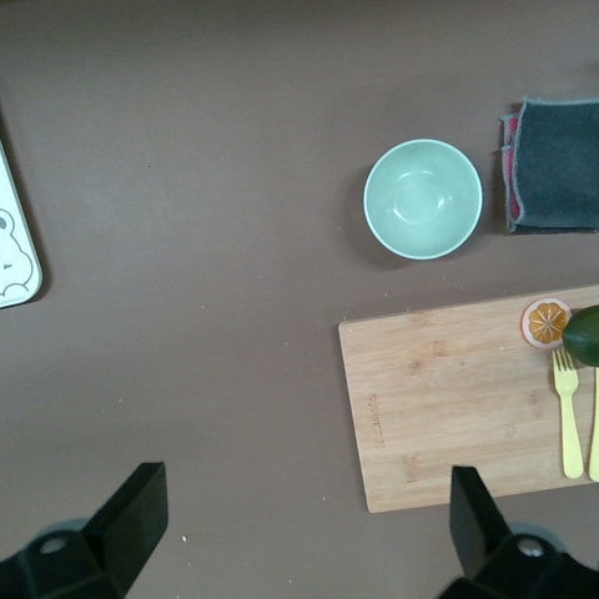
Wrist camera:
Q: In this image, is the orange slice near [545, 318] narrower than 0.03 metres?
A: No
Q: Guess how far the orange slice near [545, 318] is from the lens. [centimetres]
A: 53.9 centimetres
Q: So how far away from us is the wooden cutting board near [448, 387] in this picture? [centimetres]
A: 55.9 centimetres
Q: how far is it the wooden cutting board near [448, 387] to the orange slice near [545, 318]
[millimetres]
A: 134 millimetres
